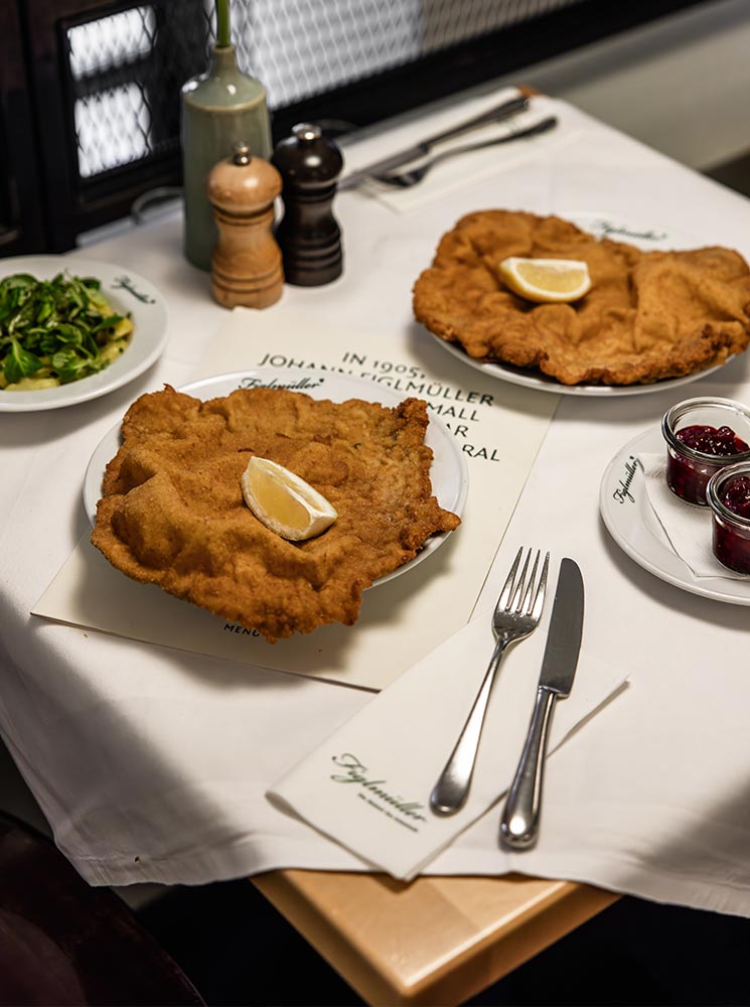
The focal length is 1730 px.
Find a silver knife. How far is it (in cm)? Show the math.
Position in the image: (543, 708)
Endpoints: (514, 849), (577, 565)
Span in pixels = √((577 − 514)² + (849 − 565)²) = 291 px
Actual span ≈ 16.1 cm
Depth = focal length × actual span ÷ span in pixels = 1730 × 16.1 ÷ 291 = 95.7 cm
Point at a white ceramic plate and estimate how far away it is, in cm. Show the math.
Position in the image: (319, 389)
Endpoints: (108, 431), (461, 452)
Span in pixels = √((461 − 108)² + (452 − 431)²) = 354 px
Actual span ≈ 22.7 cm
Depth = focal length × actual span ÷ span in pixels = 1730 × 22.7 ÷ 354 = 110.9 cm
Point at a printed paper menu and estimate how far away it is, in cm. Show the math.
Position in the image: (393, 603)
Endpoints: (139, 639), (526, 390)
Span in pixels = √((526 − 139)² + (639 − 390)²) = 460 px
Actual span ≈ 28.3 cm
Depth = focal length × actual span ÷ span in pixels = 1730 × 28.3 ÷ 460 = 106.4 cm
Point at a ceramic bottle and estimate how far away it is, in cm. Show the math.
Position in the image: (215, 139)
Endpoints: (191, 262), (234, 46)
Span in pixels = √((234 − 191)² + (262 − 46)²) = 220 px
Actual span ≈ 16.1 cm
Depth = focal length × actual span ÷ span in pixels = 1730 × 16.1 ÷ 220 = 126.6 cm
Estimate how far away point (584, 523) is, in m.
1.09
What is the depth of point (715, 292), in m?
1.21
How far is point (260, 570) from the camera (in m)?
0.98
